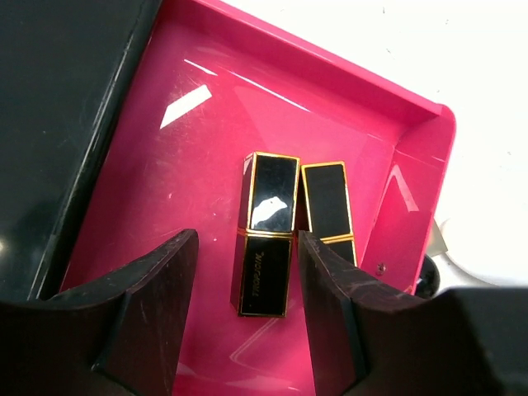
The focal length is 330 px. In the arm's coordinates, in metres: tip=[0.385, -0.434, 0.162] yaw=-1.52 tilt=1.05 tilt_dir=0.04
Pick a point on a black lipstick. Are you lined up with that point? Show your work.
Black lipstick: pixel (268, 235)
Where the gripper would land if lowered straight down: (246, 237)
Offset right in the picture ≈ 0.010 m
Offset up in the picture ≈ 0.000 m
Picture right, in the arm's axes = (cos(yaw), sin(yaw)) = (cos(-1.52), sin(-1.52)) = (0.051, -0.999)
Picture up, in the arm's axes = (-sin(yaw), cos(yaw)) = (0.999, 0.051)
Move = offset right * picture right + offset up * picture up = 0.010 * (0.051, -0.999) + 0.000 * (0.999, 0.051) = (0.001, -0.010) m
Goal = tip + move = (0.385, -0.434) + (0.001, -0.010) = (0.386, -0.444) m
Distance to move = sqrt(0.001^2 + (-0.010)^2) = 0.010 m
Lined up (within 0.02 m)? 0.010 < 0.02, so yes
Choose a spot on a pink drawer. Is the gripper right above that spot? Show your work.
Pink drawer: pixel (412, 124)
Where the gripper would land if lowered straight down: (246, 237)
Offset right in the picture ≈ 0.086 m
Offset up in the picture ≈ 0.060 m
Picture right, in the arm's axes = (cos(yaw), sin(yaw)) = (cos(-1.52), sin(-1.52)) = (0.051, -0.999)
Picture up, in the arm's axes = (-sin(yaw), cos(yaw)) = (0.999, 0.051)
Move = offset right * picture right + offset up * picture up = 0.086 * (0.051, -0.999) + 0.060 * (0.999, 0.051) = (0.064, -0.083) m
Goal = tip + move = (0.385, -0.434) + (0.064, -0.083) = (0.449, -0.517) m
Distance to move = sqrt(0.064^2 + (-0.083)^2) = 0.105 m
Lined up (within 0.02 m)? 0.105 >= 0.02, so no
